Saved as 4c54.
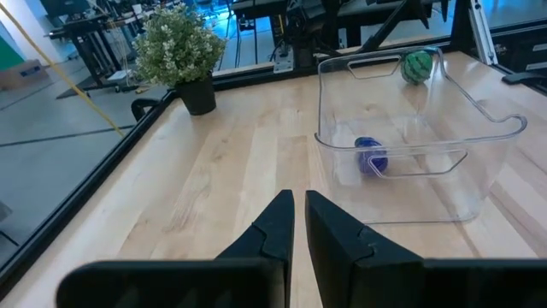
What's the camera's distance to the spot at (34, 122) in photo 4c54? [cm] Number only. 368
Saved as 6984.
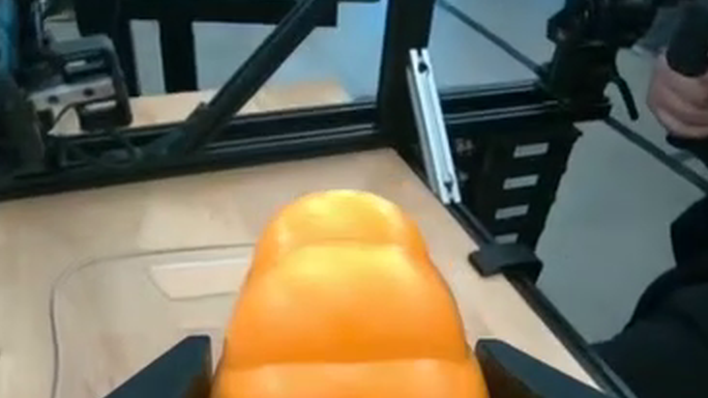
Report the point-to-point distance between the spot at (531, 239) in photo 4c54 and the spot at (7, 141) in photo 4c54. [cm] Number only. 463
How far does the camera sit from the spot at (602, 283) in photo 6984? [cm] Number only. 193
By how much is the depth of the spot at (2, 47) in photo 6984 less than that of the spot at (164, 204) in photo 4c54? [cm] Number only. 5
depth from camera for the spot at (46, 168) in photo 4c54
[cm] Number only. 252
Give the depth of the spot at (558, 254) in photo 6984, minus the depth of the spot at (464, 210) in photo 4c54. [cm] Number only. 177
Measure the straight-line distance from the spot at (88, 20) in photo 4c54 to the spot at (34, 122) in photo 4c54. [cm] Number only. 155
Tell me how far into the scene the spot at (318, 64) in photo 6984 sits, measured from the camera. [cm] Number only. 86
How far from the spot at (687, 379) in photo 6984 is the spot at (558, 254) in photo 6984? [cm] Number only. 132
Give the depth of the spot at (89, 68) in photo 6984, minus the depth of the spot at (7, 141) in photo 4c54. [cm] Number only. -294
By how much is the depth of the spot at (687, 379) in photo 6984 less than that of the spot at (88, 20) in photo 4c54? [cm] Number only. 294
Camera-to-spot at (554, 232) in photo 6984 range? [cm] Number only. 214
